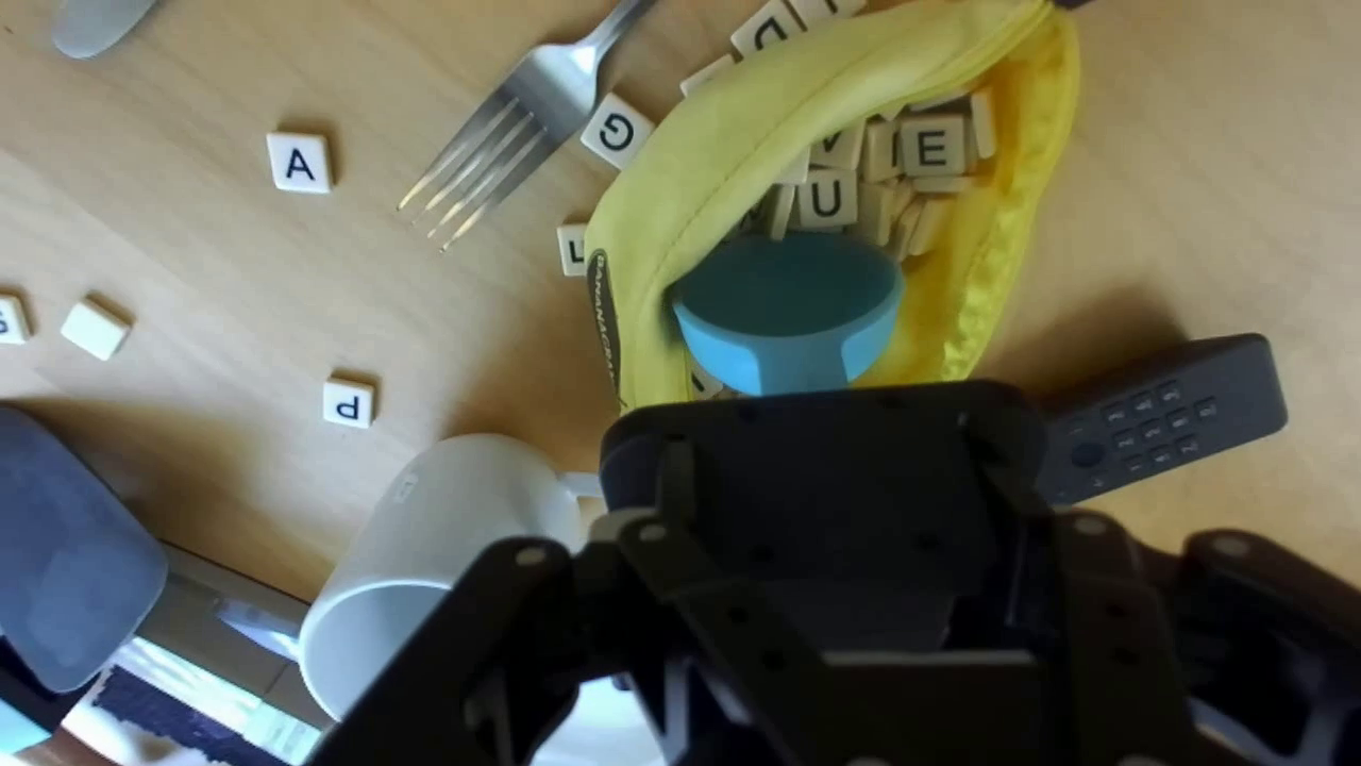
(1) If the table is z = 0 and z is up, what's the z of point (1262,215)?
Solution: about 0.0cm
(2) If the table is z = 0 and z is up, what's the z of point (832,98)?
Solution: about 5.0cm
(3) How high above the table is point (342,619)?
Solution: about 8.2cm
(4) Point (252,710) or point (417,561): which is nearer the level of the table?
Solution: point (252,710)
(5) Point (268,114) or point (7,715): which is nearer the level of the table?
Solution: point (268,114)
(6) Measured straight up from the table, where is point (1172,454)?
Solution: about 2.8cm
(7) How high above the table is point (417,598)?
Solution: about 5.4cm
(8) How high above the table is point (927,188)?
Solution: about 2.1cm
